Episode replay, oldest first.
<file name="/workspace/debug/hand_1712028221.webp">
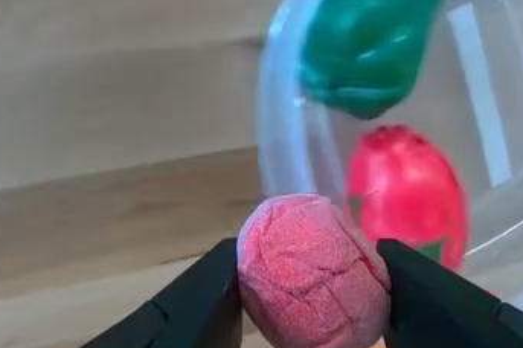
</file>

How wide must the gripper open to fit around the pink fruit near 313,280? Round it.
3 centimetres
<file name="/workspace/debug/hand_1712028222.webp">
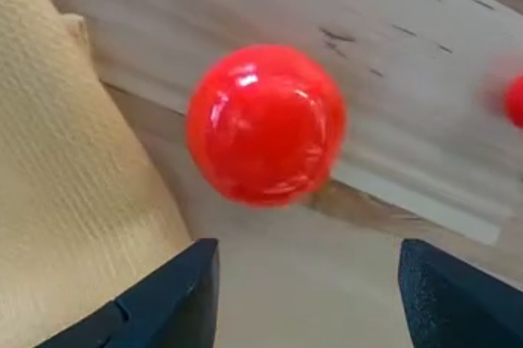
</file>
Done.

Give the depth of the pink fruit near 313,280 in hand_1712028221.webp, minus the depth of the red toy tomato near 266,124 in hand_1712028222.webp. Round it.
-7 centimetres
